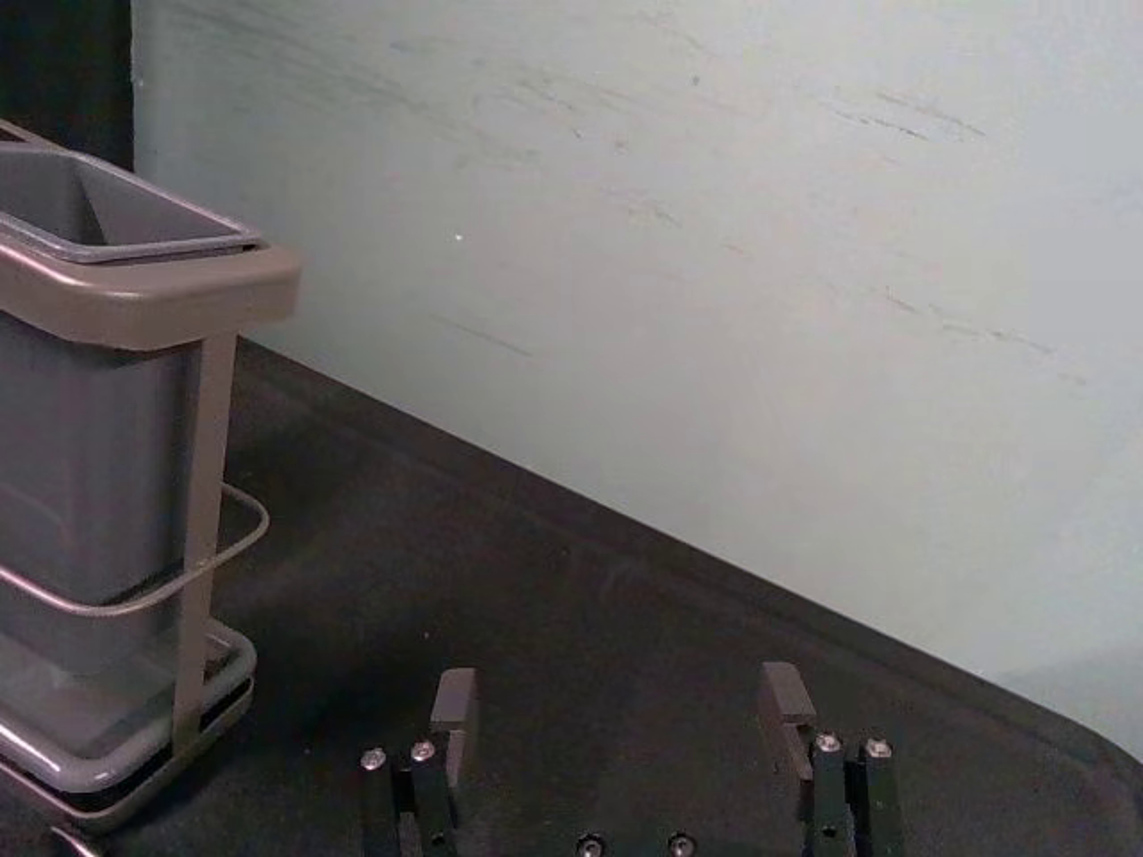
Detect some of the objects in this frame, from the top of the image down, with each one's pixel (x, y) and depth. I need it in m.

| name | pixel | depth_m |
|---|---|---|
| gray plastic bin | [111, 282] | 0.128 |
| gray plastic storage rack | [124, 300] | 0.128 |

